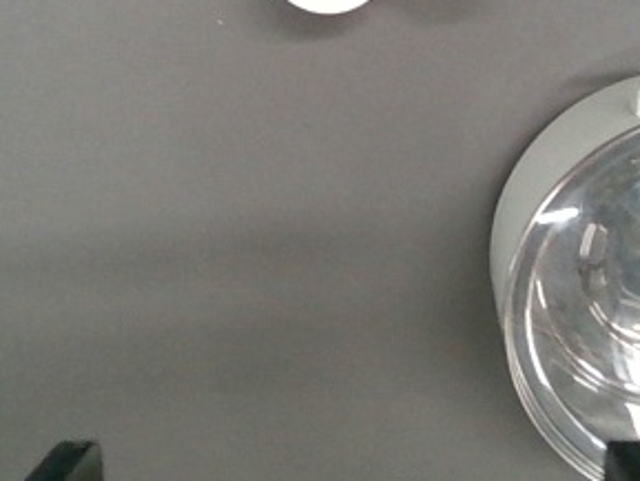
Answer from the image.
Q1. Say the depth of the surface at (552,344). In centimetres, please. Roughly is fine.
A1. ~50 centimetres

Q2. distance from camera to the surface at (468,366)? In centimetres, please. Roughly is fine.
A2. ~63 centimetres

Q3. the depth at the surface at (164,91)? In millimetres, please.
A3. ~597 millimetres

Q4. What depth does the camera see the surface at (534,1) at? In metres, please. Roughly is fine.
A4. ~0.54 metres

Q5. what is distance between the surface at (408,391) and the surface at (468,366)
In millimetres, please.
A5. ~49 millimetres

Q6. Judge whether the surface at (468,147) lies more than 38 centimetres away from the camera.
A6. Yes

